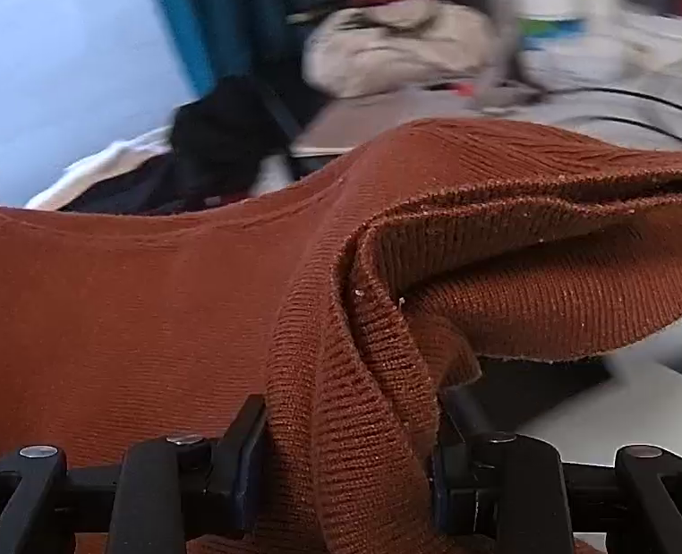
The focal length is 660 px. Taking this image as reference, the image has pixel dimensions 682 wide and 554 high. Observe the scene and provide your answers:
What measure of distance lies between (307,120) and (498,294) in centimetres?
78.0

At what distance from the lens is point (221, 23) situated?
46.65 inches

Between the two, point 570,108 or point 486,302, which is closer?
point 486,302

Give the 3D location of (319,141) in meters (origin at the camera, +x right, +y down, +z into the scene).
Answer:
(-0.026, -0.164, 0.799)

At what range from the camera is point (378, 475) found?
0.353ft

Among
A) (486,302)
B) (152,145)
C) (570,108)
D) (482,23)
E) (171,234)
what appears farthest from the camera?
(152,145)

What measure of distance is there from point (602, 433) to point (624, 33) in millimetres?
581

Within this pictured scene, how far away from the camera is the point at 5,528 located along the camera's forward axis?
6.7cm

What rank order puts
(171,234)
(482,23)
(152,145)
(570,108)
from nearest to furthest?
(171,234) < (570,108) < (482,23) < (152,145)

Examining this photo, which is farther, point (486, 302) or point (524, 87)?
point (524, 87)

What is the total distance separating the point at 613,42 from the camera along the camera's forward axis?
745 millimetres

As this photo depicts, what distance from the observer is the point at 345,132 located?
0.810m

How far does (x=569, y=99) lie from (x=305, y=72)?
0.468 metres

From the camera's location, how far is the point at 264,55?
1.243 metres

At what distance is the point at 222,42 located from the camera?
1.213 meters

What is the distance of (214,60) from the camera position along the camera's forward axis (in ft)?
4.099

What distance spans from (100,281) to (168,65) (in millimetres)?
2718

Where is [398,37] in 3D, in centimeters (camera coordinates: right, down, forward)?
(8.4, -34.9, 92.8)

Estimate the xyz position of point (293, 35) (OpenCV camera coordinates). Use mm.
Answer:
(-92, -462, 1219)

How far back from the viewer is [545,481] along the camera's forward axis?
0.272 ft

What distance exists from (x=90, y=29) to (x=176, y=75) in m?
0.423

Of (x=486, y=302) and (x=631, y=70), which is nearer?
(x=486, y=302)

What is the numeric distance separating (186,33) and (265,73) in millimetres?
223
